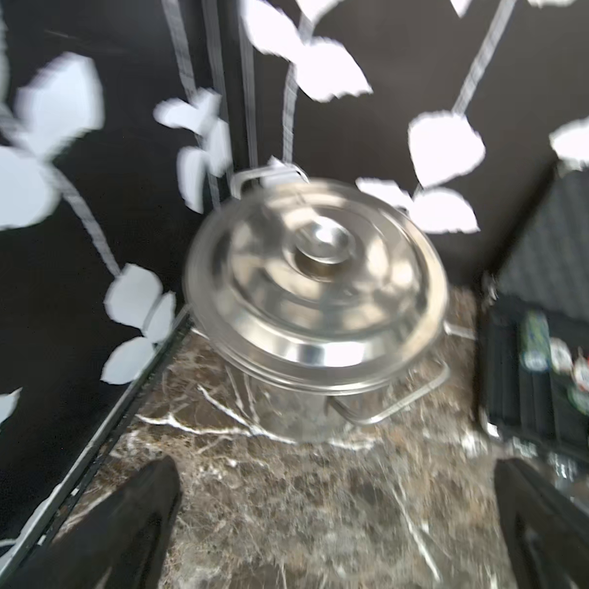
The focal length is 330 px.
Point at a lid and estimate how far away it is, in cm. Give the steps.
Position in the image: (318, 281)
Opposite edges: (188, 258), (444, 313)
Size in the image = √((444 − 188)² + (313 − 258)²) = 262 px
Real size ≈ 25.4 cm
Depth = focal length × real size / size in the image = 330 × 25.4 / 262 = 32.0 cm
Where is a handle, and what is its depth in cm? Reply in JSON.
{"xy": [442, 377], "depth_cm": 45.9}
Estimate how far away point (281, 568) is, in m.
0.32
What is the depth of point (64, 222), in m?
0.29
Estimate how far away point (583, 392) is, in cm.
45.6
